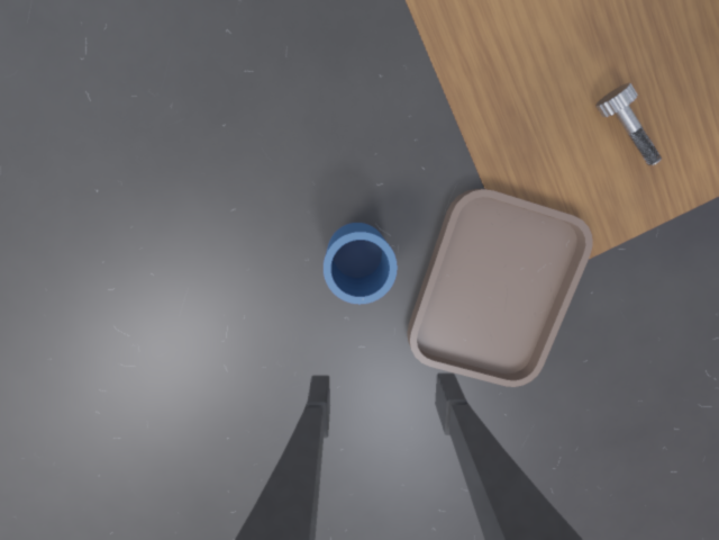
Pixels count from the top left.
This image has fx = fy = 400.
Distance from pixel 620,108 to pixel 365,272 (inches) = 9 inches
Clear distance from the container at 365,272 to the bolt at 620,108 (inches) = 7 inches
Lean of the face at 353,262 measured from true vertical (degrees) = 90 deg
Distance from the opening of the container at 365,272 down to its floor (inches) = 2 inches
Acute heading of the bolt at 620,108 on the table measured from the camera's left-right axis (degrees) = 50 deg
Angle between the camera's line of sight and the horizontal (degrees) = 77 deg
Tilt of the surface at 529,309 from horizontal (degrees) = 0 deg
